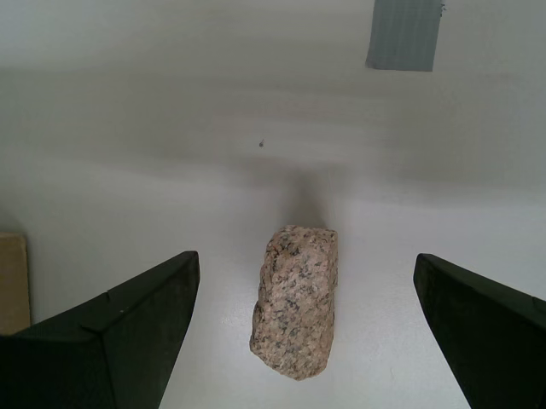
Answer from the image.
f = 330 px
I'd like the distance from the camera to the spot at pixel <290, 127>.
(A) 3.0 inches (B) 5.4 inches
B
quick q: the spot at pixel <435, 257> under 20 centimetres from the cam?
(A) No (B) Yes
B
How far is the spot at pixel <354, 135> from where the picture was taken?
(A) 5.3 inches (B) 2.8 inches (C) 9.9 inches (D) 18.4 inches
A
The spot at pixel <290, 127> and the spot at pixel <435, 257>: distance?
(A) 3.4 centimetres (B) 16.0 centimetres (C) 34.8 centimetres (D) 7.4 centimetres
D
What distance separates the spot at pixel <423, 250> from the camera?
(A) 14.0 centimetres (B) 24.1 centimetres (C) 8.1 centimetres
A
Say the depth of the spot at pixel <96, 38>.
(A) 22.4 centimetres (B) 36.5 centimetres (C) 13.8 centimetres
C
